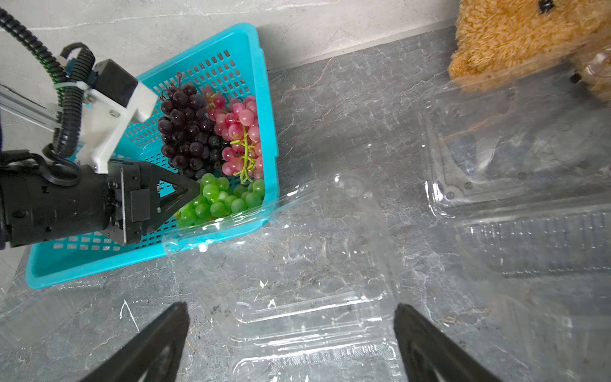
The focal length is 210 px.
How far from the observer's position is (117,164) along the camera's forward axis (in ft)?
0.598

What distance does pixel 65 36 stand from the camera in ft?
1.190

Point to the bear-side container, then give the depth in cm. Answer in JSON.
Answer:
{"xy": [516, 149], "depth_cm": 23.6}

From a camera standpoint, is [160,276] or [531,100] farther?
[160,276]

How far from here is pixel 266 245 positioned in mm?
292

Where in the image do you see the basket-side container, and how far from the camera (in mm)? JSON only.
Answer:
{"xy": [298, 264], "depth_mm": 271}

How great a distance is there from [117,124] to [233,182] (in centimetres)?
13.6

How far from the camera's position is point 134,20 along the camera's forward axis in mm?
341

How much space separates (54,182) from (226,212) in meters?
0.143

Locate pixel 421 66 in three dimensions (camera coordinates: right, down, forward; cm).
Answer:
(17.9, -16.5, 30.1)

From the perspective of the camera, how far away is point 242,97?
1.127 feet

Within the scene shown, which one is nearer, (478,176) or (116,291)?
(478,176)

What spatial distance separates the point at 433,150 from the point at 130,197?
32.3 centimetres

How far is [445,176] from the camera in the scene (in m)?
0.249

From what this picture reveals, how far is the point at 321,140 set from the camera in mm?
315

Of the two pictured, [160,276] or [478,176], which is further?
[160,276]

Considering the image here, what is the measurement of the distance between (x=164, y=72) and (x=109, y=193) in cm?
21.1

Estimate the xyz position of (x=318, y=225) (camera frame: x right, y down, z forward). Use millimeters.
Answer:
(32, 42, 278)

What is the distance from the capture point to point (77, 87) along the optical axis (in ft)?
0.561
